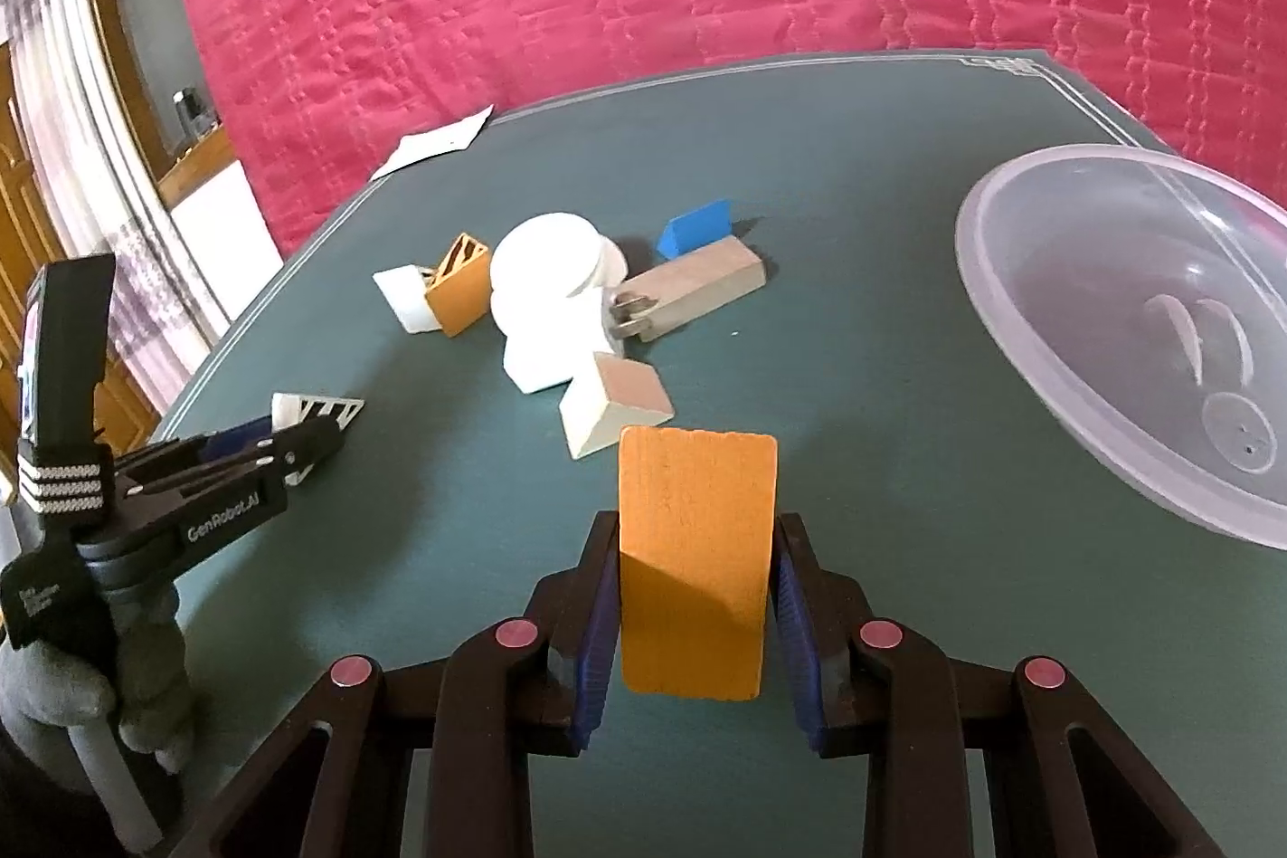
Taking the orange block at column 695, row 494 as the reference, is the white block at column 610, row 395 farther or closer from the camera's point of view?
Farther
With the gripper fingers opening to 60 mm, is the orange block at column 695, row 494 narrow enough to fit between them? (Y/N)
Y
